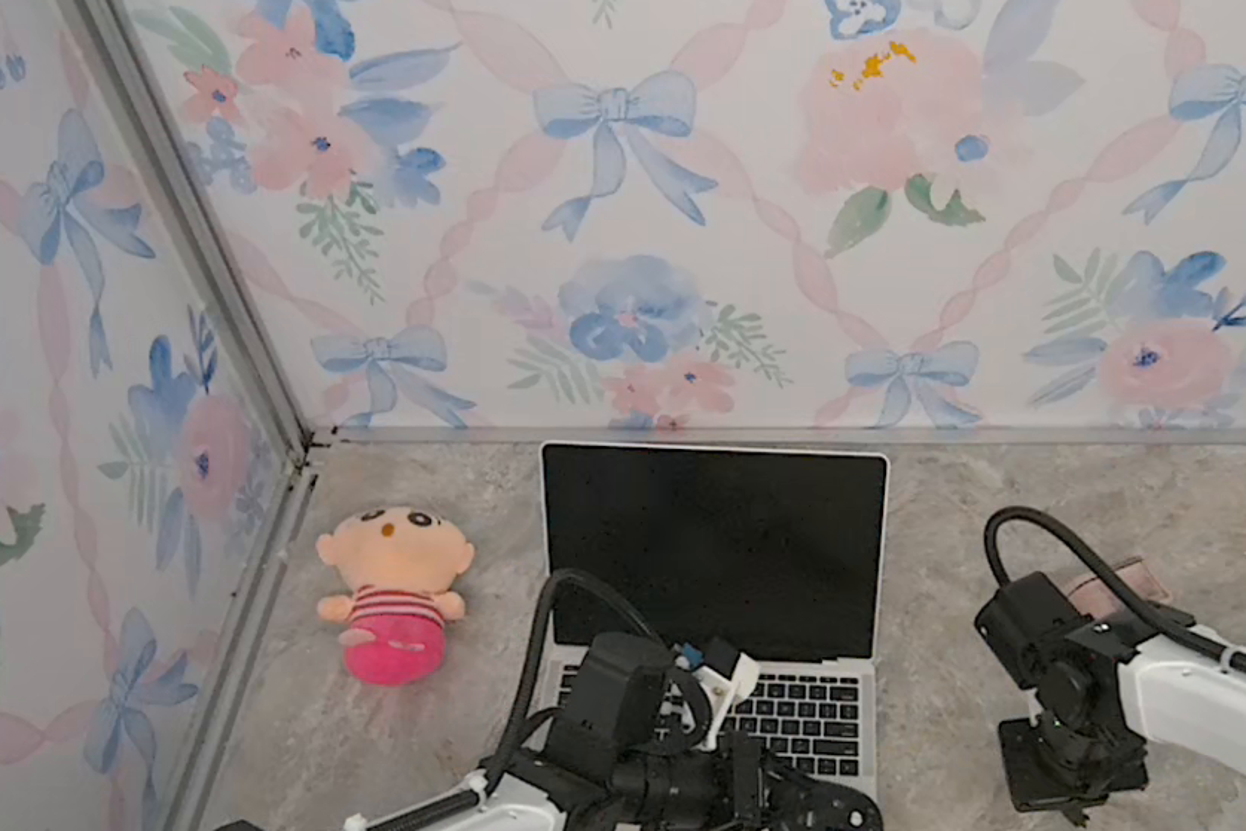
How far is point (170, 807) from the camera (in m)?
0.999
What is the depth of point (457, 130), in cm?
98.7
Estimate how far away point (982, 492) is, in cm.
118.2
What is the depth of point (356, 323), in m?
1.145
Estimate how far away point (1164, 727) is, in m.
0.647
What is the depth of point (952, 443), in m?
1.221
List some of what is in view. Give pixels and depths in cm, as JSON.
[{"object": "pink plush doll", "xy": [399, 567], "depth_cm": 103.5}]
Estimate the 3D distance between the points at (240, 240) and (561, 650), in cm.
50.2
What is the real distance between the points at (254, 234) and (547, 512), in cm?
40.6
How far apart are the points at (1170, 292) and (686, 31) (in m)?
0.543
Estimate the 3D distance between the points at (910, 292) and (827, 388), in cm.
14.8
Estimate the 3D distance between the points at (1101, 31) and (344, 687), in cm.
87.6
